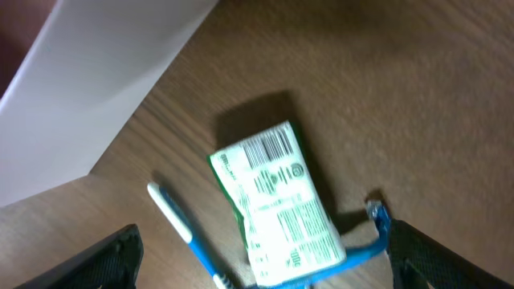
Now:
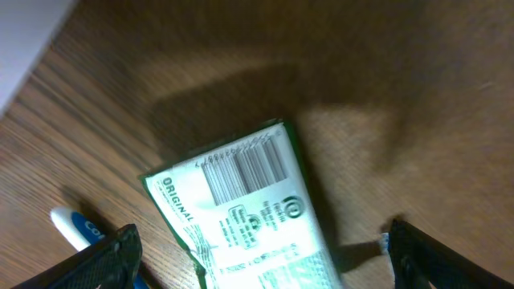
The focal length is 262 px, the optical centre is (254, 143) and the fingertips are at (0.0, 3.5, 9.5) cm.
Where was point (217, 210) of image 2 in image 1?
[252, 172]
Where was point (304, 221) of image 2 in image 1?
[304, 179]
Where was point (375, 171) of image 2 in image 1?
[355, 157]
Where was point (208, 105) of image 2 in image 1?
[246, 116]
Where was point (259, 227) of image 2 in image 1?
[276, 181]
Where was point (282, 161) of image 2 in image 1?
[289, 143]
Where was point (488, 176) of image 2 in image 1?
[437, 158]
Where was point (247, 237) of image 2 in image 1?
[270, 187]
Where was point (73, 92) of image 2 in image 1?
[166, 111]
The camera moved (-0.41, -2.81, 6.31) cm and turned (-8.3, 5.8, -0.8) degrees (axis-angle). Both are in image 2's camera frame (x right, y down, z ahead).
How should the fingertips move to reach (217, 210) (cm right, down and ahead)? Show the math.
In image 1: (252, 172)
Lens distortion: small
Corrected for the turn = (252, 172) rotated by (8.3, -5.8, 0.8) degrees = (225, 134)
Disparity in y = 134 - 210 = -76 px
Pixels from centre = 134 - 143 = -9 px
Depth = (focal length * move down - pixels from centre * move ahead) / disparity = (262 * (-2.81) - (-9) * 6.31) / (-76) = (-736.22 - (-56.79)) / (-76) = -679.43 / (-76) = 8.9 cm
Right of the camera = (x - centre x) * depth / focal length = (217 - 254) * 8.9 / 262 = -1.3 cm
Down from the camera = (y - centre y) * depth / focal length = (210 - 143) * 8.9 / 262 = 2.3 cm
Offset = (right, down, depth) - fingertips = (-1.3, 2.3, 8.9) - (0.0, 3.5, 9.5) = (-1.3, -1.2, -0.6) cm
Is that point where the fingertips would close? maybe
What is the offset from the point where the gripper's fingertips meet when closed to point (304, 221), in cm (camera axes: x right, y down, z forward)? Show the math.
In image 1: (304, 179)
Lens distortion: small
Corrected for the turn = (304, 179) rotated by (8.3, -5.8, 0.8) degrees = (276, 141)
Disparity in y = 141 - 221 = -80 px
Pixels from centre = 141 - 143 = -2 px
Depth = (focal length * move down - pixels from centre * move ahead) / disparity = (262 * (-2.81) - (-2) * 6.31) / (-80) = (-736.22 - (-12.62)) / (-80) = -723.6 / (-80) = 9.0 cm
Right of the camera = (x - centre x) * depth / focal length = (304 - 254) * 9.0 / 262 = 1.7 cm
Down from the camera = (y - centre y) * depth / focal length = (221 - 143) * 9.0 / 262 = 2.7 cm
Offset = (right, down, depth) - fingertips = (1.7, 2.7, 9.0) - (0.0, 3.5, 9.5) = (1.7, -0.8, -0.5) cm
Is that point where the fingertips would close? yes
